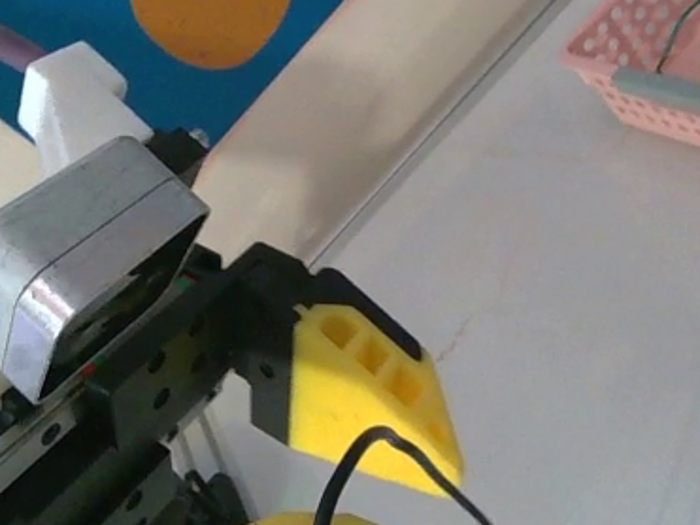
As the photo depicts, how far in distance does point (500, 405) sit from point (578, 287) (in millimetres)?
96

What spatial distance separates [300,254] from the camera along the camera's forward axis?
0.824 meters

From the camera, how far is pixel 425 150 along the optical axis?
2.424ft

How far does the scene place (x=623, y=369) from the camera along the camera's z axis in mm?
454

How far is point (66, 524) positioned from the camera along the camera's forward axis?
180 millimetres

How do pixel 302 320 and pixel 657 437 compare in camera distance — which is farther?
pixel 657 437

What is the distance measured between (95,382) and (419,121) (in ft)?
2.243

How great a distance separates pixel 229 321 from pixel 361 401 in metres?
0.044

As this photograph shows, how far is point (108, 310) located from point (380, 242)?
55.3cm

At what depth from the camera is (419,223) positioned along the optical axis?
0.669 m

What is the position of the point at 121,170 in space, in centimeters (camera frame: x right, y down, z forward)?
(-4.3, -1.7, 13.7)

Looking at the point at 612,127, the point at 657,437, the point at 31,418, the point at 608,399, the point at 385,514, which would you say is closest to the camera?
the point at 31,418

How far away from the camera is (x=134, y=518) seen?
203mm

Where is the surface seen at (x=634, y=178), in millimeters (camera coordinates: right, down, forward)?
(201, -59, 536)

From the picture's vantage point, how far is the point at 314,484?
0.565 metres

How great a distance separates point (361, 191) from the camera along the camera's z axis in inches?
32.72

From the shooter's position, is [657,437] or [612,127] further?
[612,127]

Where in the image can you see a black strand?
[331,488]
